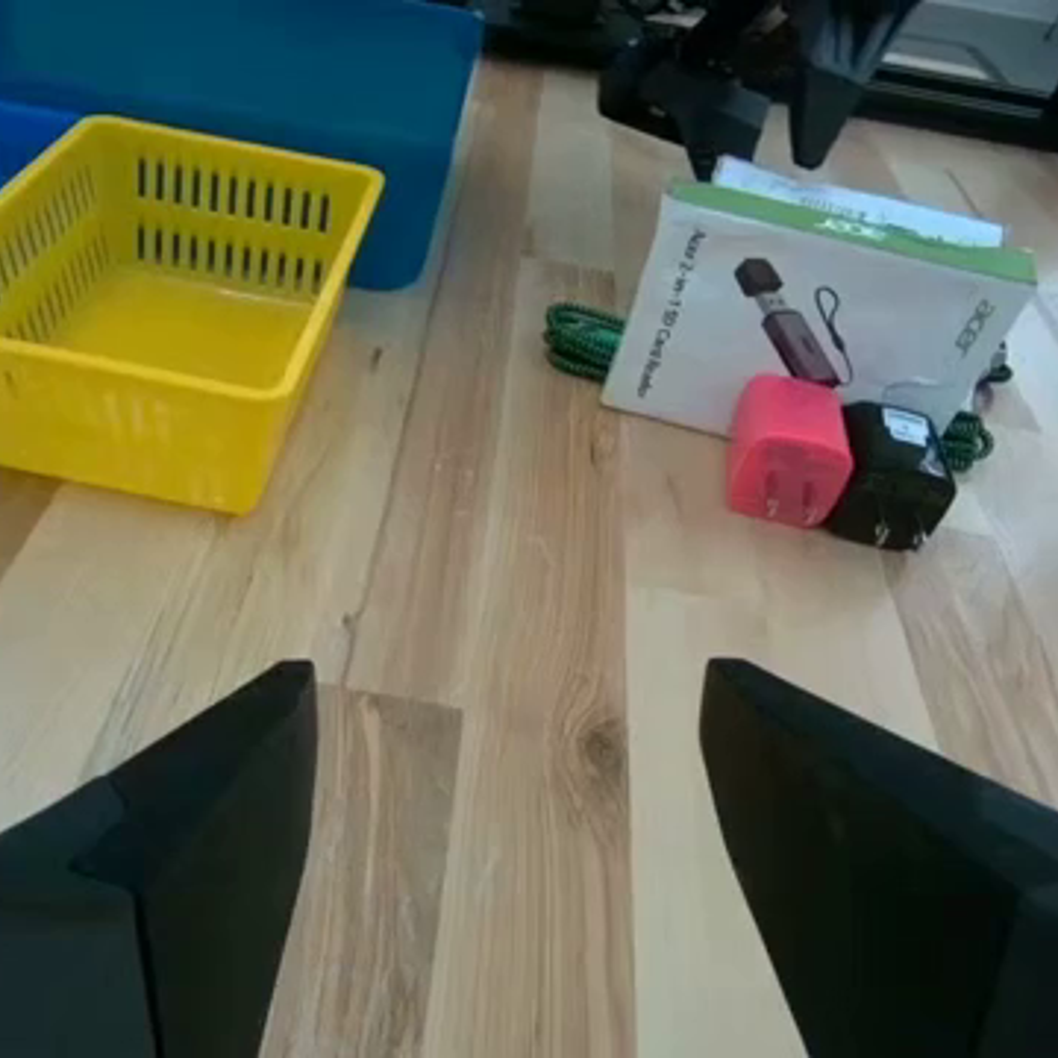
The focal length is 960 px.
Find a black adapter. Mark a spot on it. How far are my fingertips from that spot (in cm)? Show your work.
Where the fingertips would meet: at (521, 704), depth ≈ 11.0 cm
Black adapter: at (900, 489), depth ≈ 29.7 cm
Forward = object depth − fingertip depth = 29.7 − 11.0 = 18.7 cm
Right of the fingertips ≈ 13.6 cm
Down from the fingertips ≈ -3.4 cm
Straight-line distance = √(forward² + right² + down²) = √(18.7² + 13.6² + (-3.4)²) = 23.4 cm
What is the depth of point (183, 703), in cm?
23.9
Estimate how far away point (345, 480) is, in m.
0.31
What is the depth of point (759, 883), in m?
0.09
